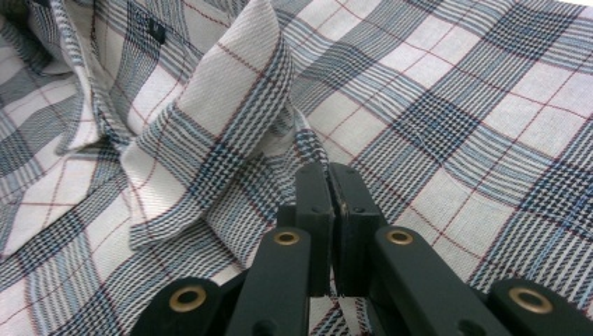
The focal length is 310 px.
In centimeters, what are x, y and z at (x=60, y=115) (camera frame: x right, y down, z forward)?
(-17.3, -3.9, 22.1)

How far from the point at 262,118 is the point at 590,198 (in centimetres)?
14.7

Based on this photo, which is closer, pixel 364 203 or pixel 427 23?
pixel 364 203

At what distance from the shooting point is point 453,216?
144mm

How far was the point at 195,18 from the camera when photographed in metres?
0.187

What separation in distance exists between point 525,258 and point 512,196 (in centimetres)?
2.8

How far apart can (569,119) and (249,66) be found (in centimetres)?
16.3

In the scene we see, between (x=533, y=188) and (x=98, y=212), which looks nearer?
(x=533, y=188)

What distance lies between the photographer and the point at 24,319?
0.470ft

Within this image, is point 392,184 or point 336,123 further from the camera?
point 336,123

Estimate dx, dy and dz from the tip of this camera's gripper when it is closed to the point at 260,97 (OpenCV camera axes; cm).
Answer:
(-2.3, -3.6, 1.3)

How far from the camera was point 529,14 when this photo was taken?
0.194m

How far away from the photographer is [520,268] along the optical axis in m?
0.129

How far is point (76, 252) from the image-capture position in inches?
6.20

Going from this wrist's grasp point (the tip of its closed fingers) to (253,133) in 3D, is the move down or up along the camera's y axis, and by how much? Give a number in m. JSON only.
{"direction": "up", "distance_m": 0.022}

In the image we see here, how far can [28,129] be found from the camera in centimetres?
21.8

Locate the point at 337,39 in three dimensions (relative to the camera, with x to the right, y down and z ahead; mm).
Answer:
(29, -91, 215)

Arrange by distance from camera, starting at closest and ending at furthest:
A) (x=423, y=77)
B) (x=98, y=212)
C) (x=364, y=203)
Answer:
(x=364, y=203), (x=98, y=212), (x=423, y=77)

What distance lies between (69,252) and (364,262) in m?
0.160

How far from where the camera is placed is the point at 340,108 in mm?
187

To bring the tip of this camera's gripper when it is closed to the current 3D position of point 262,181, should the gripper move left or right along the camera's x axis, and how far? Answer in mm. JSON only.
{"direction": "left", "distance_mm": 25}

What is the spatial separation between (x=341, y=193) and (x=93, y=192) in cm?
15.5

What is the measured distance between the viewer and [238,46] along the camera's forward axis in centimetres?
11.5

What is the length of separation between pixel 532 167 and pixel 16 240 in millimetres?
270

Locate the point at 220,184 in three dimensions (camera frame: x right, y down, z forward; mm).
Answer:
(-35, 7, 138)

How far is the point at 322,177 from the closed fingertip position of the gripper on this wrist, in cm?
1.1

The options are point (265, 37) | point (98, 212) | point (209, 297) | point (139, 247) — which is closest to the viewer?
point (209, 297)
